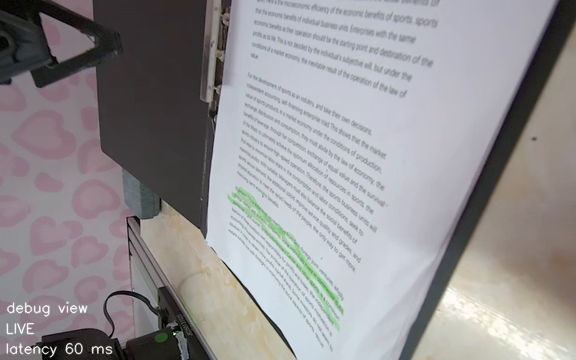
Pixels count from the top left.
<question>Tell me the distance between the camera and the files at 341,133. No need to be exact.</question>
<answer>The camera sees the files at 341,133 at a depth of 0.17 m.</answer>
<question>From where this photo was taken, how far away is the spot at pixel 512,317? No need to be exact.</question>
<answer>The distance between the lens and the spot at pixel 512,317 is 0.10 m.</answer>
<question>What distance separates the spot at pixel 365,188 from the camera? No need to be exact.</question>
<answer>The spot at pixel 365,188 appears at a camera distance of 0.15 m.</answer>
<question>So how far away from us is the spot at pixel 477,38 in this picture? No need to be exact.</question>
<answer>The spot at pixel 477,38 is at a depth of 0.11 m.</answer>
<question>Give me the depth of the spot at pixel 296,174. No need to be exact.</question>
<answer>Relative to the camera, the spot at pixel 296,174 sits at a depth of 0.20 m.</answer>
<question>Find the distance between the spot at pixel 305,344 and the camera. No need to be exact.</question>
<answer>Measured from the camera, the spot at pixel 305,344 is 0.21 m away.</answer>
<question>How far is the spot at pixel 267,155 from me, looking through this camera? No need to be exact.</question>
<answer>The camera is separated from the spot at pixel 267,155 by 0.23 m.</answer>
